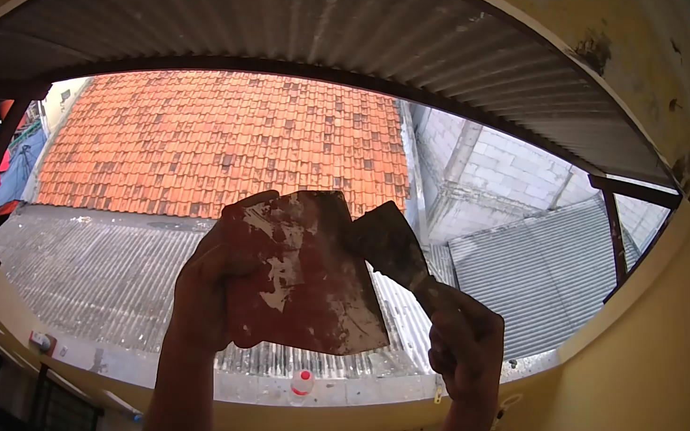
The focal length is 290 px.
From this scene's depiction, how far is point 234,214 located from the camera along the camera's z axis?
0.26 m

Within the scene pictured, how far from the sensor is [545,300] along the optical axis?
3594mm

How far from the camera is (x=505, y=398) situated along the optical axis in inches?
60.22

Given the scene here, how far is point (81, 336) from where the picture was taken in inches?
65.92

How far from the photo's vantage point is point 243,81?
495.9 centimetres

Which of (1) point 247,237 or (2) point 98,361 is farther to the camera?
(2) point 98,361

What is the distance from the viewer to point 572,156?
4.753 feet

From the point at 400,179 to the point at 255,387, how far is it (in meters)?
4.30

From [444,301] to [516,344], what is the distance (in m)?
4.45

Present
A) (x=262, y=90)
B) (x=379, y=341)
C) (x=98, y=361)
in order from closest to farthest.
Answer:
(x=379, y=341) → (x=98, y=361) → (x=262, y=90)

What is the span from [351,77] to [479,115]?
2.063 ft

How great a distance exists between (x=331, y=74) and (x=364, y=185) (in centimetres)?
355.8

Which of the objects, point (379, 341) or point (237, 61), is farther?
point (237, 61)

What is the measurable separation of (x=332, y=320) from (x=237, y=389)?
3.596 ft

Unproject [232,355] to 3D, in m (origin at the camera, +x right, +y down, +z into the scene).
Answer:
(-0.911, 1.144, 2.057)

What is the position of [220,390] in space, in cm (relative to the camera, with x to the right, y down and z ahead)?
(-52.3, 74.9, 99.7)

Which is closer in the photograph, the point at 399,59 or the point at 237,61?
the point at 399,59

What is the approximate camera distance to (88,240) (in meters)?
2.68

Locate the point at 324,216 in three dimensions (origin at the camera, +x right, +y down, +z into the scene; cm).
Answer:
(-2.1, 0.1, 29.8)

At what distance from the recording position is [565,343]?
4.437 ft

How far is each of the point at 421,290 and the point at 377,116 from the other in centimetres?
533.3

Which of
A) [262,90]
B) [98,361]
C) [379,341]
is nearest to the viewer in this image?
[379,341]

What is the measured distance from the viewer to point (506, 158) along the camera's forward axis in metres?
4.13
